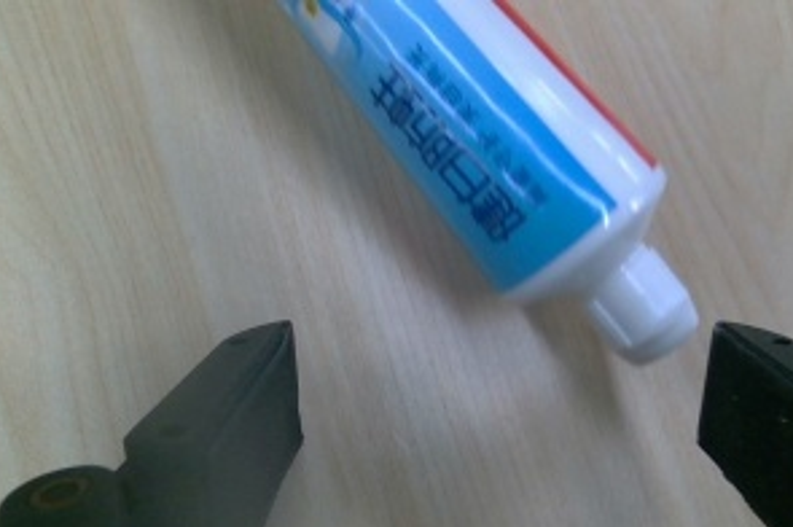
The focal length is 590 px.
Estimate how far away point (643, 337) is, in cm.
10.1
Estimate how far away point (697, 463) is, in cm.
13.0
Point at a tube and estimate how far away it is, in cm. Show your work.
Position in the image: (485, 149)
Edge pixels: (437, 205), (589, 89)
Size in the image = sqrt((589 - 437)^2 + (205 - 89)^2) = 191 px
Actual size: about 3.1 cm
Distance = focal length * actual size / size in the image = 590 * 3.1 / 191 = 9.6 cm
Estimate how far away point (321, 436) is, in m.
0.118
